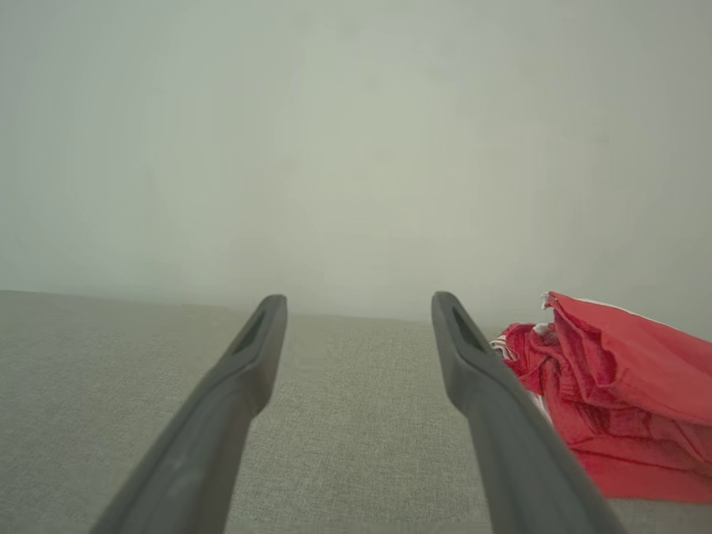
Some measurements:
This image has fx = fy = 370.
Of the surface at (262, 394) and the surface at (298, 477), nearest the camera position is the surface at (262, 394).
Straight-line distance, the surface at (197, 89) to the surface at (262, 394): 57.1 cm.
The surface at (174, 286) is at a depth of 65.5 cm.
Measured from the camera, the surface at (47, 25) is 54.3 cm away.
